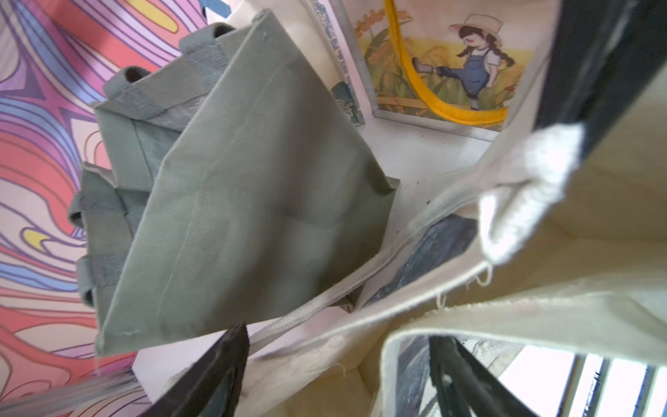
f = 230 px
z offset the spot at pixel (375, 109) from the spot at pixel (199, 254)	271 millimetres
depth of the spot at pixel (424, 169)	370 millimetres
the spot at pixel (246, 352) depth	98 millimetres
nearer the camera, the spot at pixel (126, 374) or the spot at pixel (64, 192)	the spot at pixel (64, 192)
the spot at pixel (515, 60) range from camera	240 millimetres
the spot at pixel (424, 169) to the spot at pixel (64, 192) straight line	636 millimetres
